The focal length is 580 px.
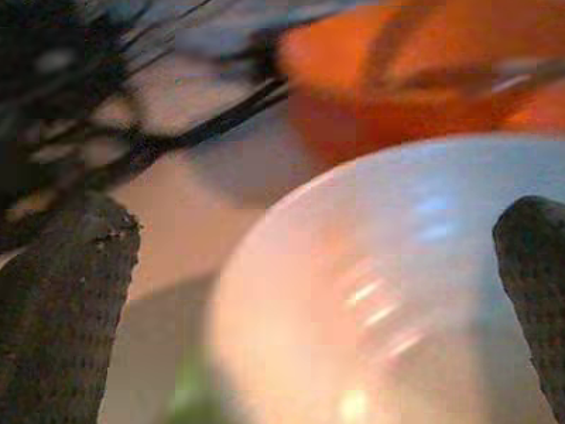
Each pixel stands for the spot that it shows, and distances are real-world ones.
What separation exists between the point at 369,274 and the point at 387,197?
0.031 metres

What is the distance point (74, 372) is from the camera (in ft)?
0.231

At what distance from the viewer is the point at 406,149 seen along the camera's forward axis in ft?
0.740

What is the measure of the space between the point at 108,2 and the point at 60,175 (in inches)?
9.22

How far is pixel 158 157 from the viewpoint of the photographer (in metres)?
0.421

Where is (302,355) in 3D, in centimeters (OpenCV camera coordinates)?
(0.7, 5.0, 20.1)

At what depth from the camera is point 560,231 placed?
0.086 metres

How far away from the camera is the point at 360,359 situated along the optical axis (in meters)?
0.217

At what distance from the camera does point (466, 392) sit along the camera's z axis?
0.703 feet

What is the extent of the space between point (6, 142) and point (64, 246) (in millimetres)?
305

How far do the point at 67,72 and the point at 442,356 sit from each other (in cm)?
39.7

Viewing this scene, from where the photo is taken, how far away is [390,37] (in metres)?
0.409

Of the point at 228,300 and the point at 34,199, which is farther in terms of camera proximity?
the point at 34,199

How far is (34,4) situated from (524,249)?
1.588ft

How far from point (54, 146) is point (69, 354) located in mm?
404

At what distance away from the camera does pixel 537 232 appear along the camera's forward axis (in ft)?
0.297

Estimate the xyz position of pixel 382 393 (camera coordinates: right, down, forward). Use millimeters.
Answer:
(37, 67, 215)

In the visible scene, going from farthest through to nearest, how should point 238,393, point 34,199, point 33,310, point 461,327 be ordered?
point 34,199 → point 461,327 → point 238,393 → point 33,310

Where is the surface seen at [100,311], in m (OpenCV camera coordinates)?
(-0.026, 0.014, 0.081)

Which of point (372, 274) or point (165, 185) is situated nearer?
point (372, 274)

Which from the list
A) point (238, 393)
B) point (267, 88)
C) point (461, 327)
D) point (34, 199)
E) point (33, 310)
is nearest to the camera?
point (33, 310)

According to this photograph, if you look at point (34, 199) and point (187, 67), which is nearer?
point (34, 199)

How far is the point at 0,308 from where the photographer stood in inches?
2.76
